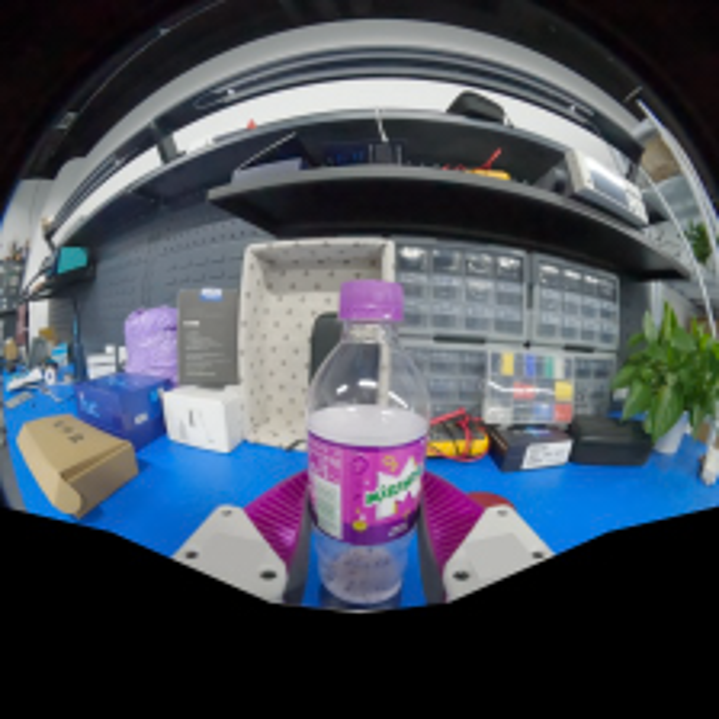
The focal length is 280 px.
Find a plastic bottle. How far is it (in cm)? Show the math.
Pixel: (367, 402)
Edges: (309, 442), (425, 442)
Span in pixels = 425 − 309 = 116 px
Real span ≈ 4.7 cm
Depth = focal length × real span / span in pixels = 280 × 4.7 / 116 = 11.3 cm
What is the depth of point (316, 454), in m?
0.110
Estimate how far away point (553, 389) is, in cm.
42.3
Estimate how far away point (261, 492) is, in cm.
32.0
